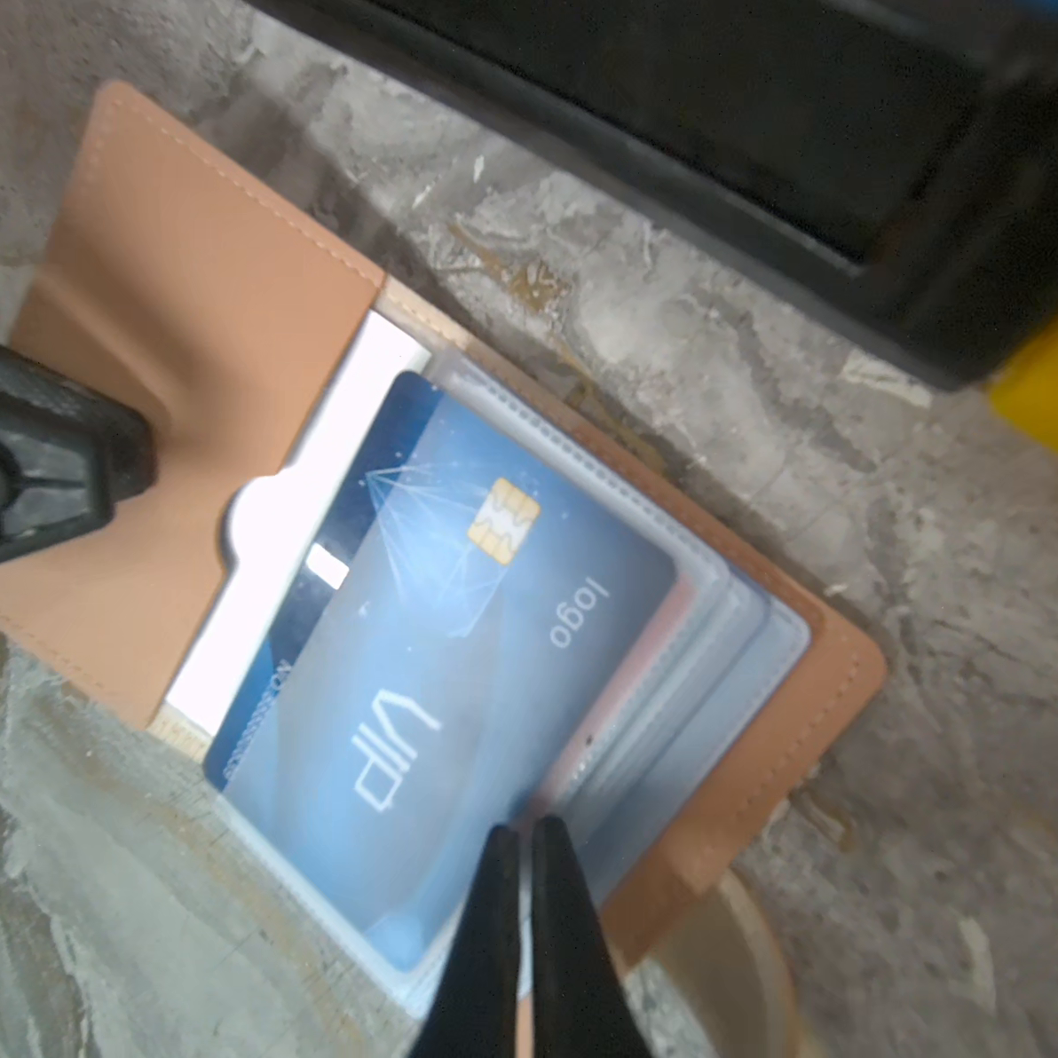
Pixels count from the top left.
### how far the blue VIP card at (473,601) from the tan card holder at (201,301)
Roughly 7.2 centimeters in a straight line.

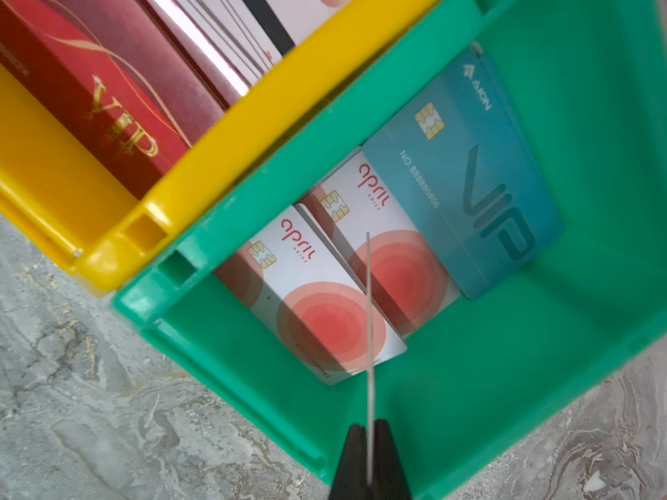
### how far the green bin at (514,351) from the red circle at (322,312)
Roughly 8.4 centimeters in a straight line.

